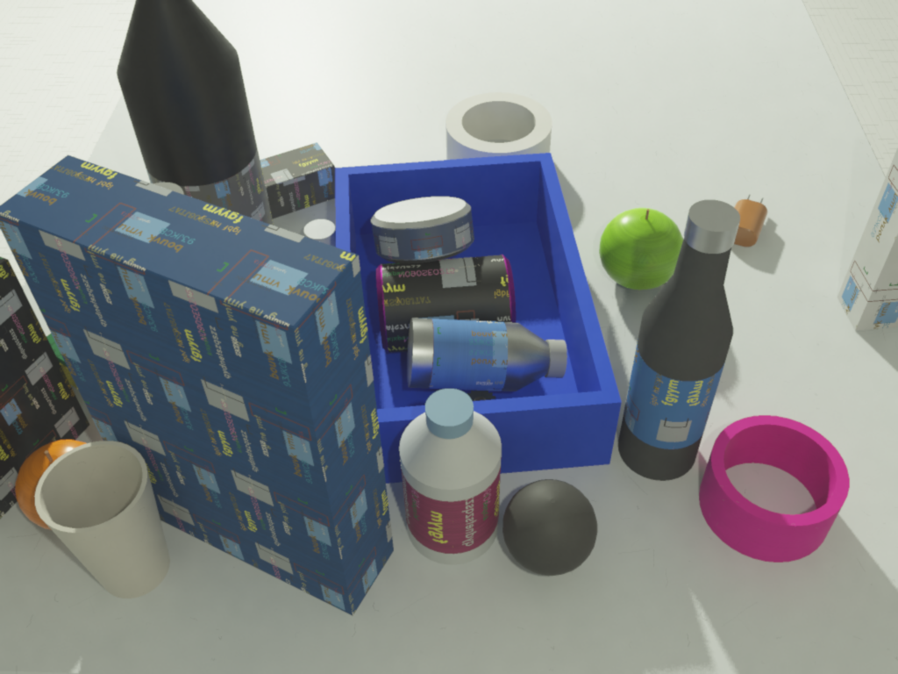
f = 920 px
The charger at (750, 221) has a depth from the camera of 860 mm.
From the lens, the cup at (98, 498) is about 622 mm away.
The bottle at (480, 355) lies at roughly 687 mm from the camera.
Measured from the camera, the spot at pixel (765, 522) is 611 mm away.
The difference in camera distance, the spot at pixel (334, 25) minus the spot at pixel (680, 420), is 538 mm.
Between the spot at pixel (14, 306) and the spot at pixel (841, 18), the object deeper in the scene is the spot at pixel (841, 18).
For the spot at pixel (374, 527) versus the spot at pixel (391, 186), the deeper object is the spot at pixel (391, 186).
